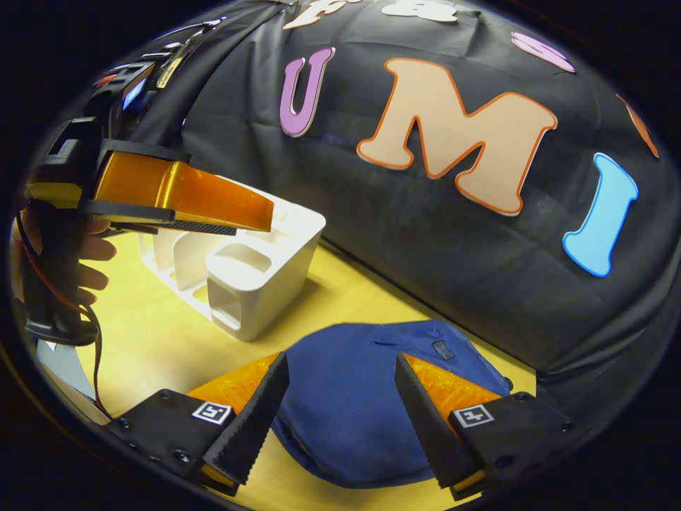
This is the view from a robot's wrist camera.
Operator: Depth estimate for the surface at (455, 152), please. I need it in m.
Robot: About 0.354 m.
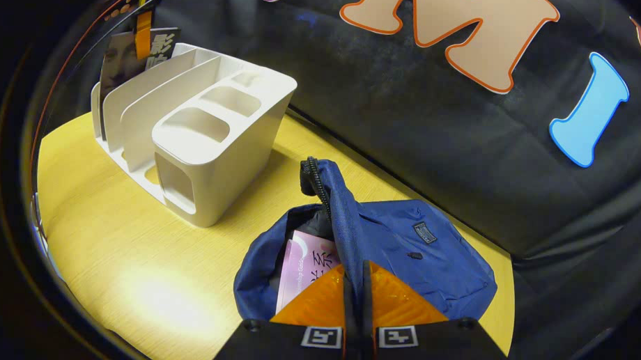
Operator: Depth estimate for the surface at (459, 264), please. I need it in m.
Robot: About 0.322 m.
